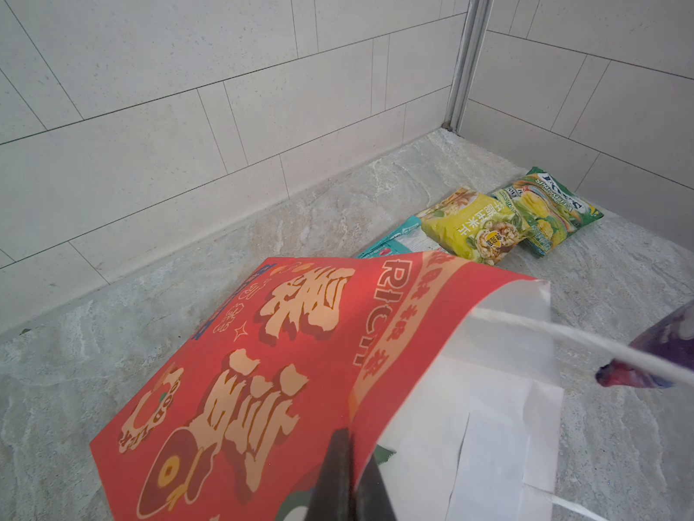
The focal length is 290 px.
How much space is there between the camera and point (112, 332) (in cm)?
38.0

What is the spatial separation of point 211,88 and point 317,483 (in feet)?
1.55

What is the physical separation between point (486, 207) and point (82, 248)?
604 millimetres

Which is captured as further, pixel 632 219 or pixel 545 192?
pixel 632 219

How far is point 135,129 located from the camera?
15.10 inches

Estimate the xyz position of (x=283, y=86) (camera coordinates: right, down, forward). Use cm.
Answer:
(-9.8, -25.2, 46.1)

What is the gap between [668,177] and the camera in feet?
1.65

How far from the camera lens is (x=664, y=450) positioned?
284 millimetres

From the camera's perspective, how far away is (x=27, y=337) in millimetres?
380

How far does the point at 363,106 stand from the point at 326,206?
201 millimetres

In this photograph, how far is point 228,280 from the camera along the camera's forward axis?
1.396 feet

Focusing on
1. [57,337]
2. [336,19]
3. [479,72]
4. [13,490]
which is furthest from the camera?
[479,72]

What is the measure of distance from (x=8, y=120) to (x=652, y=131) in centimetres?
90.4

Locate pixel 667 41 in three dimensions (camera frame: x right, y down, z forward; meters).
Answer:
(0.486, -0.309, 0.446)

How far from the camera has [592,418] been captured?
30.2 cm

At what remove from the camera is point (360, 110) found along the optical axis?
22.06 inches

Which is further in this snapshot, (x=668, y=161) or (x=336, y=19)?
(x=668, y=161)
